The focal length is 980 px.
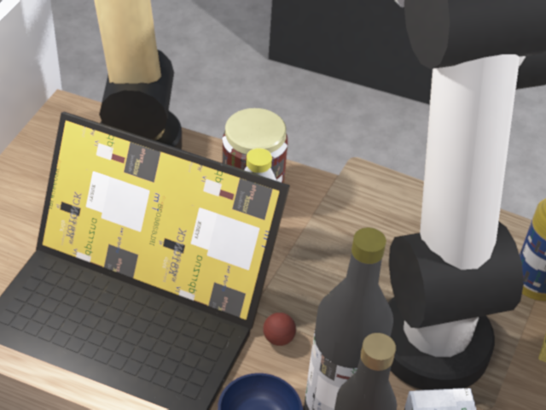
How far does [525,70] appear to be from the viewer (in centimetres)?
108.4

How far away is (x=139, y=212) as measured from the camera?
3.915 feet

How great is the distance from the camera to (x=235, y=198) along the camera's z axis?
1152 mm

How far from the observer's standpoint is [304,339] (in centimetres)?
119.1

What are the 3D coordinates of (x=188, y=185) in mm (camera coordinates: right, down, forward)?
(-100, -23, 1166)

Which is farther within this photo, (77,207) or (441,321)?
(77,207)

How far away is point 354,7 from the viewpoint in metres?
2.732

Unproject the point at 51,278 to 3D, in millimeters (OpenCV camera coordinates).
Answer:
(-276, 91, 1217)

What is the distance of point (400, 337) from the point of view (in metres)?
1.157

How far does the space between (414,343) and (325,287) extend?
0.150 m

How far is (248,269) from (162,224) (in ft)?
0.393

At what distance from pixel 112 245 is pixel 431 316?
408 mm

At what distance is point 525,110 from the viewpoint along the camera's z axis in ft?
9.426

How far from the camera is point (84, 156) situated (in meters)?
1.200

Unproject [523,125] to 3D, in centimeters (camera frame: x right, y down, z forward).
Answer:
(71.3, -22.7, 282.8)

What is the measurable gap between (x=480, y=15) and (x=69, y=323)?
1.981 ft

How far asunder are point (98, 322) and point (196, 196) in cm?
19.2

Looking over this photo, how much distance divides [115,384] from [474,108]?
50.6 centimetres

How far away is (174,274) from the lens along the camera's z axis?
1197mm
